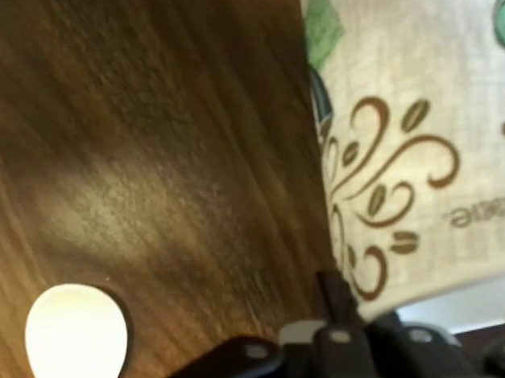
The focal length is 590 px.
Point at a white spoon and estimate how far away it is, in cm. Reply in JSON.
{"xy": [76, 330], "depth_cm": 22.2}
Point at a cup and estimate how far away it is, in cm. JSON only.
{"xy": [494, 227], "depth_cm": 12.4}
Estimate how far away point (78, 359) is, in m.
0.223
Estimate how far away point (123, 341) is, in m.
0.223
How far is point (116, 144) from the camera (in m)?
0.228
